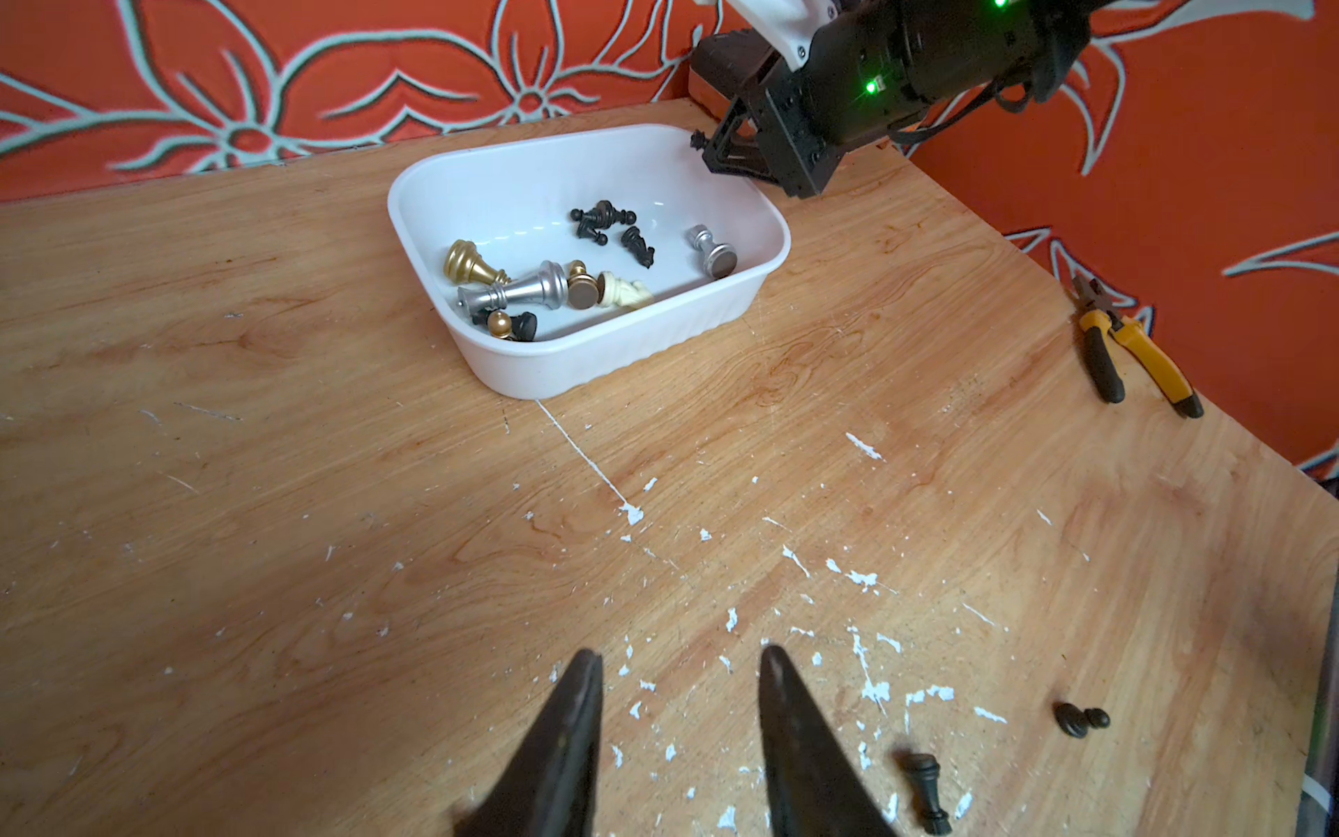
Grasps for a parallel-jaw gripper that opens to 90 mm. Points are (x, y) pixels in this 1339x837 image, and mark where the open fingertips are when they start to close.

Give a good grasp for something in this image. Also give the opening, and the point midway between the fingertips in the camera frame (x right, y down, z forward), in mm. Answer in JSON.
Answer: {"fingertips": [[605, 260], [665, 243]], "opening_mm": 58, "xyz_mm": [-34, -117, 385]}

